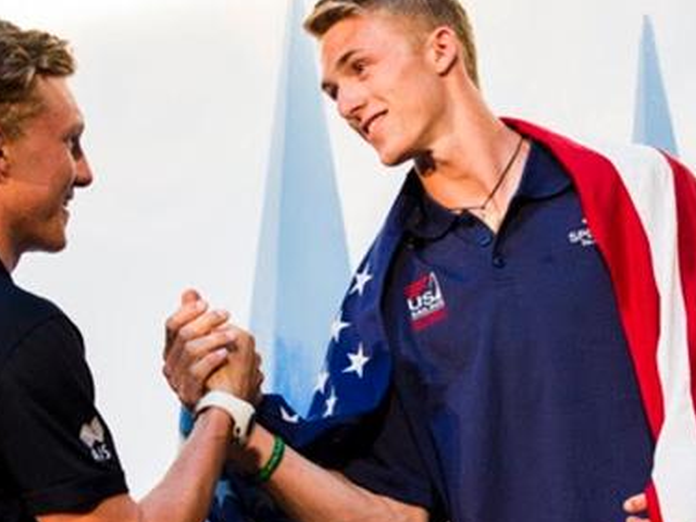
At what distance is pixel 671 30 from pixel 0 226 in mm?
1569

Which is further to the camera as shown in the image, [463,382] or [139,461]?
[139,461]

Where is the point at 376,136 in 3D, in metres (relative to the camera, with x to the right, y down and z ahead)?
(0.04, -0.17, 2.45)

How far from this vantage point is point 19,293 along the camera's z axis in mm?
1794

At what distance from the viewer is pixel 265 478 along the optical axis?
7.22 ft

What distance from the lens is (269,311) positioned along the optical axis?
3.38 metres

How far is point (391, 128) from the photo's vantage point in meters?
2.43

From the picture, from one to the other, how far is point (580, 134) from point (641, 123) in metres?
0.11

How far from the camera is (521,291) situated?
7.39 feet

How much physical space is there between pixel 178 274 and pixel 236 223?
0.16 meters

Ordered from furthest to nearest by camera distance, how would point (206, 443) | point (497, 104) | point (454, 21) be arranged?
point (497, 104), point (454, 21), point (206, 443)

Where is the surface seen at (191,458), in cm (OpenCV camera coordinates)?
(-17, 21, 194)

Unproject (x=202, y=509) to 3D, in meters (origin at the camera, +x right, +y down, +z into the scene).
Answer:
(-0.15, 0.26, 1.85)

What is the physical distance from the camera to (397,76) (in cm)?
246

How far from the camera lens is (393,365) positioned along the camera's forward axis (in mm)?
2323

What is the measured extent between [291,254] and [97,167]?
0.50m

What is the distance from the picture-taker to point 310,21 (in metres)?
2.54

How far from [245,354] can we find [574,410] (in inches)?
15.8

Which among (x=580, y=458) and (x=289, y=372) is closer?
(x=580, y=458)

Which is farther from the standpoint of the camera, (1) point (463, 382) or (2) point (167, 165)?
(2) point (167, 165)

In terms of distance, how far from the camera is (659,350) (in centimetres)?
214

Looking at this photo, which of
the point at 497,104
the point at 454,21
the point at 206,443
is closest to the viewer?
the point at 206,443

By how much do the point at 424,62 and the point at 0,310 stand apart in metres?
0.91
